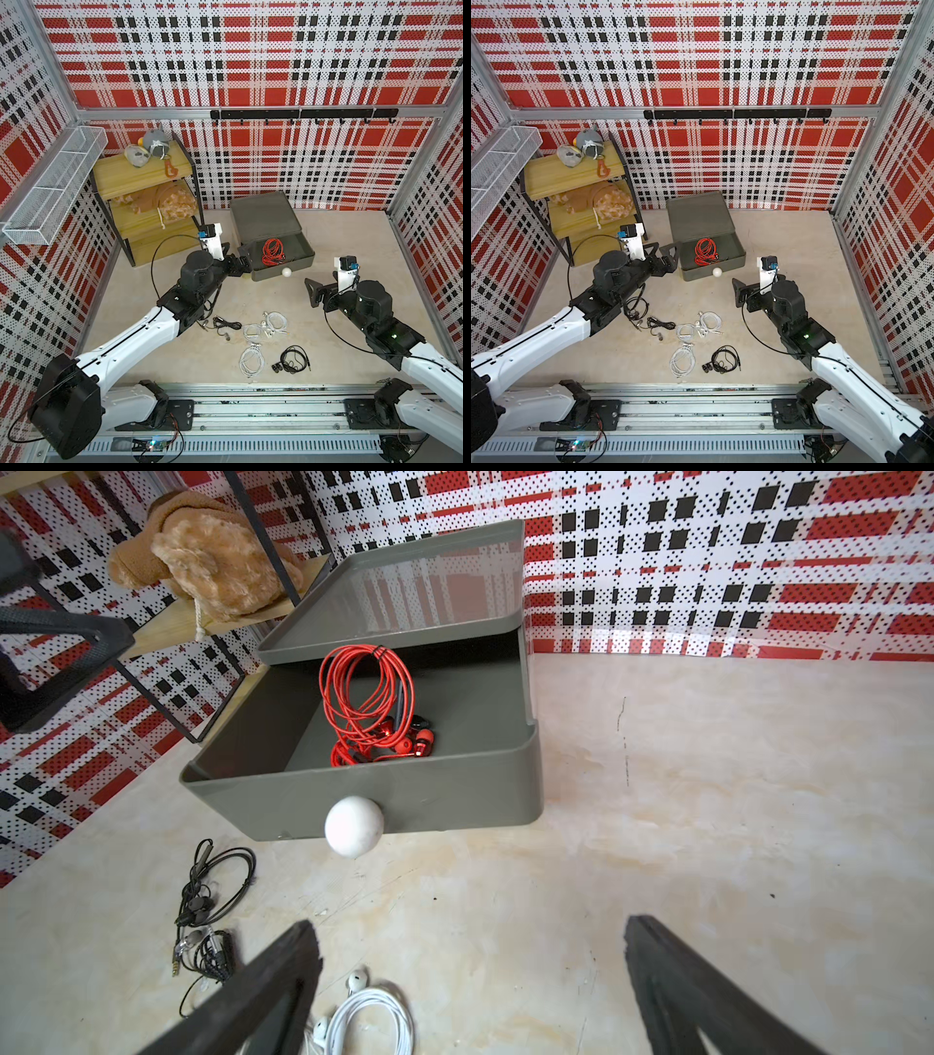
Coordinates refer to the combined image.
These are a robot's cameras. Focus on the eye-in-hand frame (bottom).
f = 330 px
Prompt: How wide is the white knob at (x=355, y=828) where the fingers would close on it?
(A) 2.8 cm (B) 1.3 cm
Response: (A)

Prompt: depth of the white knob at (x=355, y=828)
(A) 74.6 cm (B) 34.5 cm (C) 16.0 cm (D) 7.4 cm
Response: (C)

